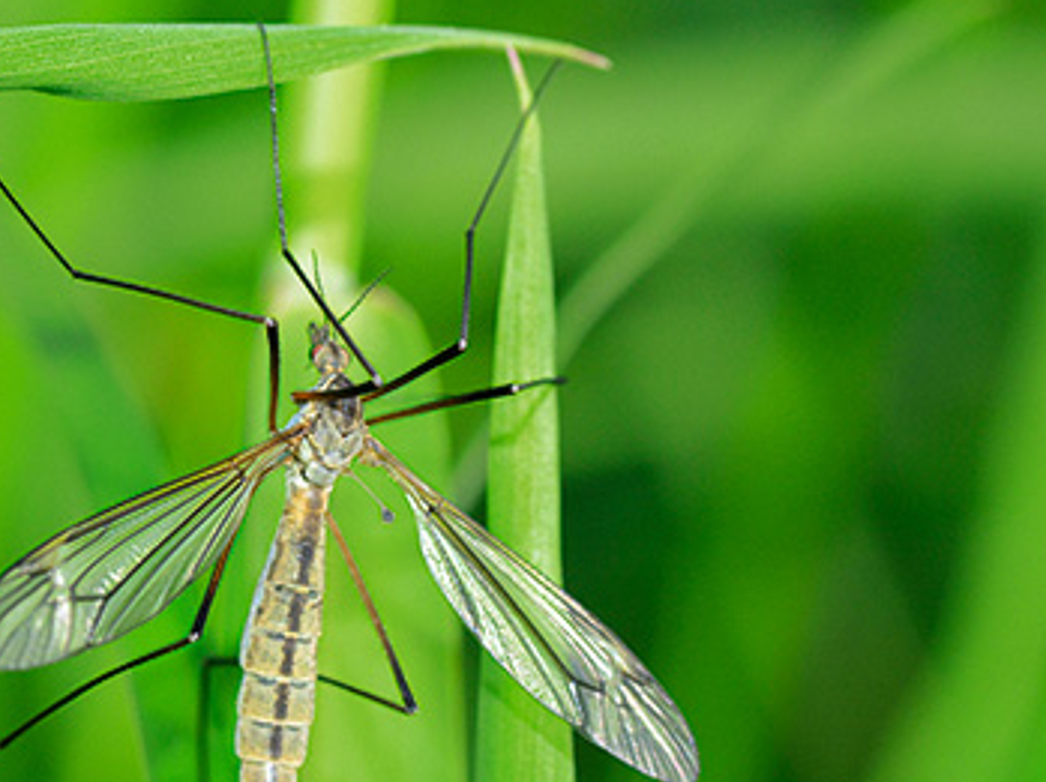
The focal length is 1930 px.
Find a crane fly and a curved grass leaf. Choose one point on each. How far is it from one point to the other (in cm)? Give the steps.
Crane fly: pixel (292, 576), depth ~ 9.8 cm
Curved grass leaf: pixel (91, 52), depth ~ 7.7 cm
Offset across the image ~ 2.4 cm
Depth offset = 9.8 - 7.7 = 2.1 cm
Total distance = sqrt(offset across the image**2 + depth offset**2) = sqrt(2.4**2 + 2.1**2) = 3.2 cm
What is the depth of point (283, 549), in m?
0.099
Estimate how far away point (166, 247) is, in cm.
13.4
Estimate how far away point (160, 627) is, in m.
0.094
